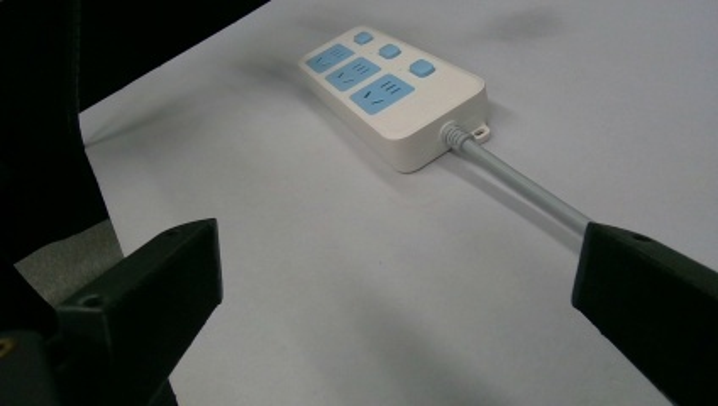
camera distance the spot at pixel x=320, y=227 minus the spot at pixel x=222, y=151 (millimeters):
-90
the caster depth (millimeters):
Not in this picture
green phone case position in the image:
Not in the image
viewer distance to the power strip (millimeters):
238
